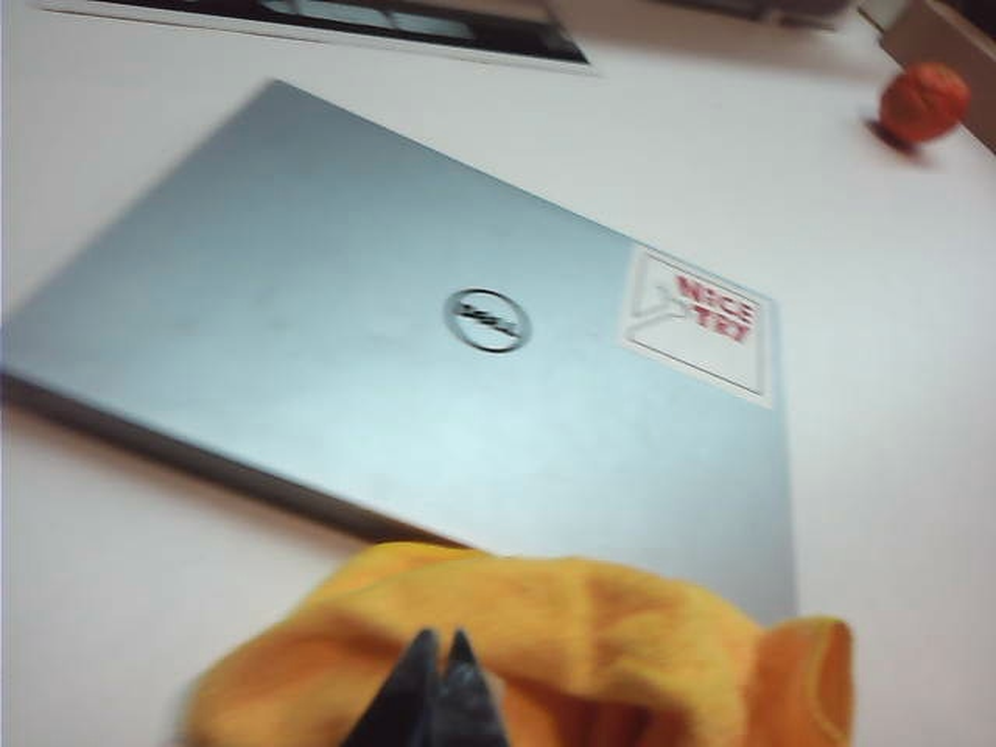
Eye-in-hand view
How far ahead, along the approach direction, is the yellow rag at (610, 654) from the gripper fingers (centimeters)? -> 7.1
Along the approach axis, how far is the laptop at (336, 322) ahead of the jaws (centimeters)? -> 20.8
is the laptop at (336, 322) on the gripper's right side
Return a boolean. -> False
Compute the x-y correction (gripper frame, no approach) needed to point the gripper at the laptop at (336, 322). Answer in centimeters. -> left 6.7 and down 4.6
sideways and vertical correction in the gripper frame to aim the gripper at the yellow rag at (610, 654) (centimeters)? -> right 3.6 and down 8.4
